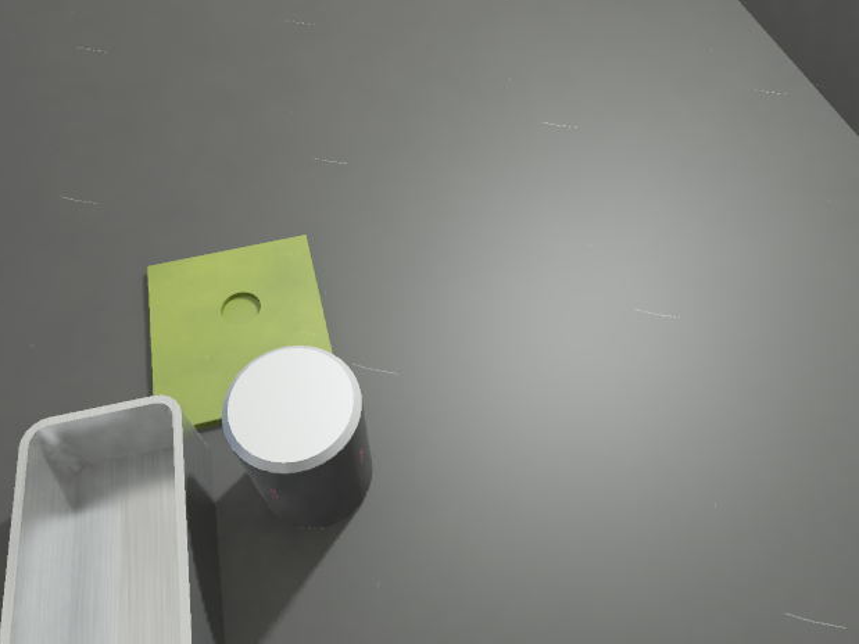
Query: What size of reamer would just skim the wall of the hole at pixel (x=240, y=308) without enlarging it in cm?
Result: 3.0
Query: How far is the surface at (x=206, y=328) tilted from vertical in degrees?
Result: 90
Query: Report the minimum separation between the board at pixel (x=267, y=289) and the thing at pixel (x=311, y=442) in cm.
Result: 1.6
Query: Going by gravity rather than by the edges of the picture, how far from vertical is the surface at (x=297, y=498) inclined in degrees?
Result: 0
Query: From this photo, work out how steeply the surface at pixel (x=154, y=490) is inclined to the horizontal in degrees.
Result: 0
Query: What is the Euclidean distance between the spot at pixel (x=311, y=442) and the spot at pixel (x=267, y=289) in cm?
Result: 20.6
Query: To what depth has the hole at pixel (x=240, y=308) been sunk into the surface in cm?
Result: 0.6
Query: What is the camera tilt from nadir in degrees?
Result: 33
